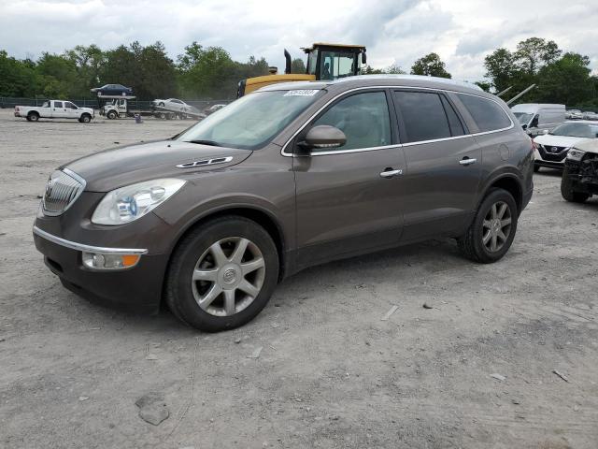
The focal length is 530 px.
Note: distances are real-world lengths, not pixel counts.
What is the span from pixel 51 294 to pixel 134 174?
1488mm

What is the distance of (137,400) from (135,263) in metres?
0.84

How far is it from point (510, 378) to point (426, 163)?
82.0 inches

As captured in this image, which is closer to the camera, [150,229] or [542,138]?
[150,229]

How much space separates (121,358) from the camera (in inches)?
129

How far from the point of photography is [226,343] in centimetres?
351

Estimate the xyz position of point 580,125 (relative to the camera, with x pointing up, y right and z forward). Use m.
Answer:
(2.75, 7.85, 14.67)

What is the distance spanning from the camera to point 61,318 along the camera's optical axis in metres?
3.80

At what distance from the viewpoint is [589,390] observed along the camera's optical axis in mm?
3082

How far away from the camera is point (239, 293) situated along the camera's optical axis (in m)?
3.73

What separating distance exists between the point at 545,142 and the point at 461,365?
12343 mm

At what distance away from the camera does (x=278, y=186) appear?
3.77 metres

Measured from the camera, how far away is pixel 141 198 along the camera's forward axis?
333 cm

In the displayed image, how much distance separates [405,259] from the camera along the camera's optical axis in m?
5.52

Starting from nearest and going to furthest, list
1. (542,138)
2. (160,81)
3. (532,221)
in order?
(532,221), (542,138), (160,81)

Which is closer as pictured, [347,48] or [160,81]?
[347,48]

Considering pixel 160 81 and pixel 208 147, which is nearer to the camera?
pixel 208 147

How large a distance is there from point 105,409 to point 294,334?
1383mm

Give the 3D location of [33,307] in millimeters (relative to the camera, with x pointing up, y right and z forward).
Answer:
(-627, -2015, 3988)

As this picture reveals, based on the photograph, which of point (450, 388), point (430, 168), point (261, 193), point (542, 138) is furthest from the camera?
point (542, 138)

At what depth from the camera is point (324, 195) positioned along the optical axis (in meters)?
4.00

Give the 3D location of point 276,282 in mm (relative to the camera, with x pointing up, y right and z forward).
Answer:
(-431, -169, 3881)

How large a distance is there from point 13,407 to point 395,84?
3749mm
